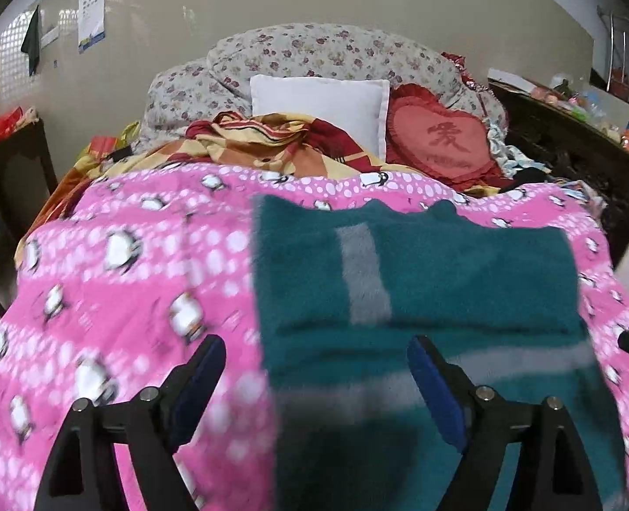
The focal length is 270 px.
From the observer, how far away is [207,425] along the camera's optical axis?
144 mm

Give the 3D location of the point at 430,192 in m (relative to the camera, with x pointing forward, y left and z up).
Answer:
(0.442, -0.206, 0.115)

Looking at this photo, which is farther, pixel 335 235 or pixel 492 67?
pixel 492 67

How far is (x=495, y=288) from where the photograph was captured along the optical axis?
8.03 inches

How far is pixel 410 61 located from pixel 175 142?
750 mm

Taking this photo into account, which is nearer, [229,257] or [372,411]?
[372,411]

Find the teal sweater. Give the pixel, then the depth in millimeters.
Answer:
[429, 276], 204 millimeters

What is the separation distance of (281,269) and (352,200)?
0.871 feet

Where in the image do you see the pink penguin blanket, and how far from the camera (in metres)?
[122, 285], 0.211 metres

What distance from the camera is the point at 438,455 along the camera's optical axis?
0.136 metres

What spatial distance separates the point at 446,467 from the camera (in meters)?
0.128

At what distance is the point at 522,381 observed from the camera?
170mm

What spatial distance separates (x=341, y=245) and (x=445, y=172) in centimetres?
60.7

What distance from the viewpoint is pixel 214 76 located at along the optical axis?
665 millimetres

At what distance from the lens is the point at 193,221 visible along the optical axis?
0.811 feet

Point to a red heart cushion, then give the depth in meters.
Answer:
(443, 138), 0.663 meters

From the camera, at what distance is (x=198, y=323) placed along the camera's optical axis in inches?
7.73

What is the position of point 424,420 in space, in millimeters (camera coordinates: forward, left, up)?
(155, -79, -118)

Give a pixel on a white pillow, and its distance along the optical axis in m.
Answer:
[319,101], 0.650 m

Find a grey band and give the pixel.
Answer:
(365,276)

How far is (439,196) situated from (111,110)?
140.5 cm

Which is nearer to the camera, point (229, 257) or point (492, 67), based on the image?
point (229, 257)
